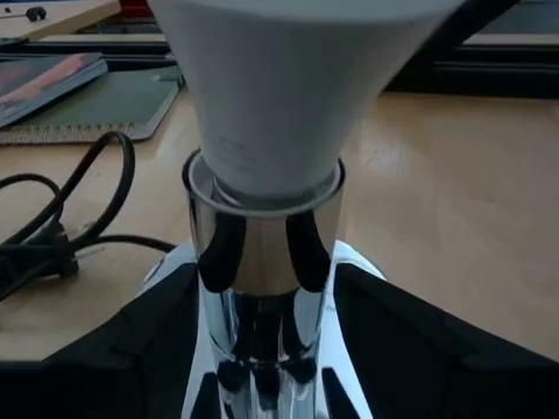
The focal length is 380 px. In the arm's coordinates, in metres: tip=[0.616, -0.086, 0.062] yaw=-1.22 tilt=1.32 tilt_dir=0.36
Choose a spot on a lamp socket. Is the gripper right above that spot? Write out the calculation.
Lamp socket: pixel (263, 268)
Where the gripper would land: (263, 368)
Error right in the image ≈ -0.003 m
Error up in the image ≈ -0.019 m (as if seen from straight overhead; perspective puts the point's pixel above the landing spot)
Image right, in the arm's axes = (cos(yaw), sin(yaw)) = (cos(-1.22), sin(-1.22)) = (0.344, -0.939)
Image up, in the arm's axes = (-sin(yaw), cos(yaw)) = (0.939, 0.344)
Move = error right * image right + error up * image up = -0.003 * (0.344, -0.939) + (-0.019) * (0.939, 0.344) = (-0.019, -0.004) m
Goal = tip + move = (0.616, -0.086) + (-0.019, -0.004) = (0.597, -0.090) m
Distance to move = sqrt((-0.019)^2 + (-0.004)^2) = 0.019 m
Lined up (within 0.02 m)? 0.019 < 0.02, so yes
